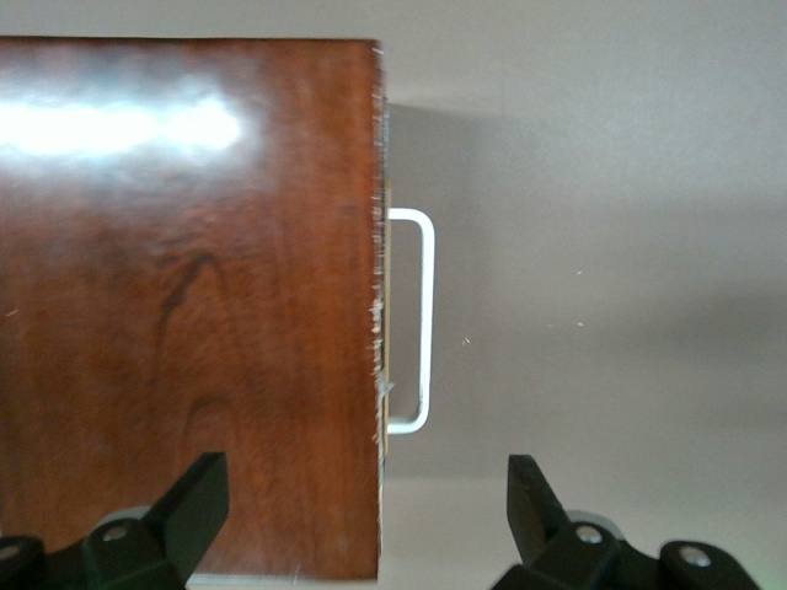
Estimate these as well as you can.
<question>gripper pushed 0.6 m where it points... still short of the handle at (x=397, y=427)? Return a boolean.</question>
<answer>false</answer>
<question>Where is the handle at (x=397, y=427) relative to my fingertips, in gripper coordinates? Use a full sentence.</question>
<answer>Measured from the fingertips in the tool frame, the handle at (x=397, y=427) lies 0.010 m right, 0.111 m down and 0.360 m forward.</answer>
